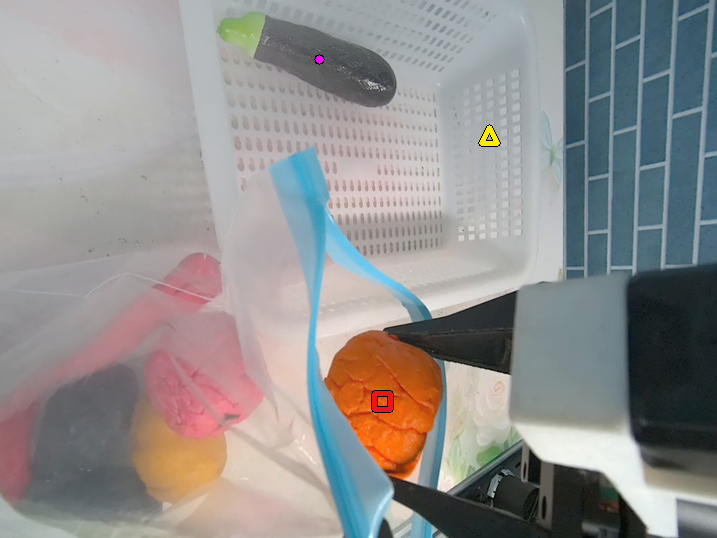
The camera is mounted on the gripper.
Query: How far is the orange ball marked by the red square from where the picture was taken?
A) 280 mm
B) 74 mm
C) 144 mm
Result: C
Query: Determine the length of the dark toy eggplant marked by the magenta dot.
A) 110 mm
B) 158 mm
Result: B
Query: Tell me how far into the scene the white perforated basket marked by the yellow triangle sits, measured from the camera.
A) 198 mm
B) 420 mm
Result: B
